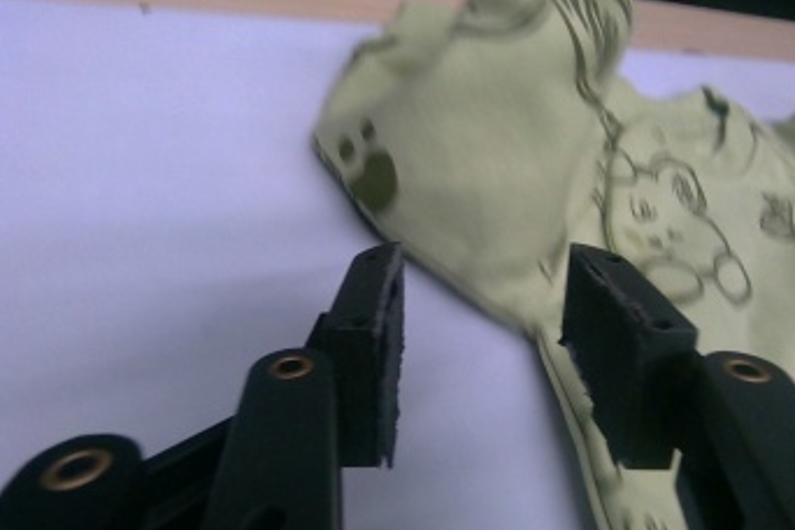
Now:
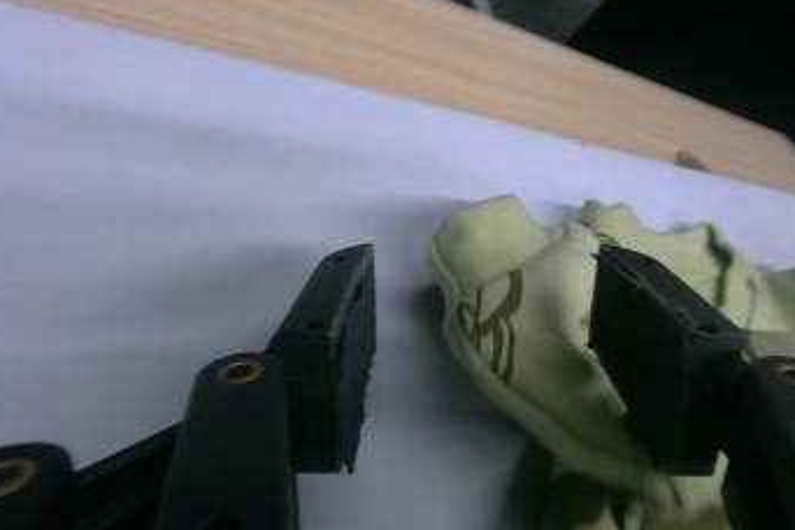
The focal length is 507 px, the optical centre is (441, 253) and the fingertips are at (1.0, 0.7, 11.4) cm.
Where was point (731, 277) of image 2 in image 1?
[729, 125]
